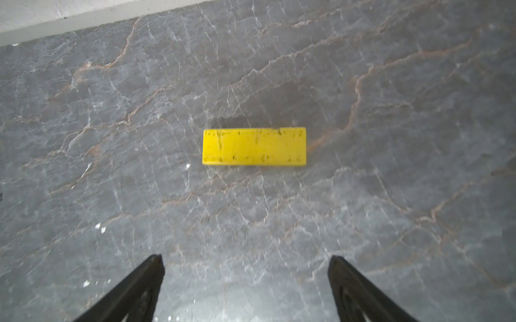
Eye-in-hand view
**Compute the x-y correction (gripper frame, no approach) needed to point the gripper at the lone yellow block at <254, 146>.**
Right by 0.4 cm, then up by 2.9 cm.

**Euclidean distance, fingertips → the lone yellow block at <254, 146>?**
About 8.7 cm.

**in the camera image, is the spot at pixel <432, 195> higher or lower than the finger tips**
Higher.

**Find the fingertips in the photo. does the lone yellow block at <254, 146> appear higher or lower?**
Higher.

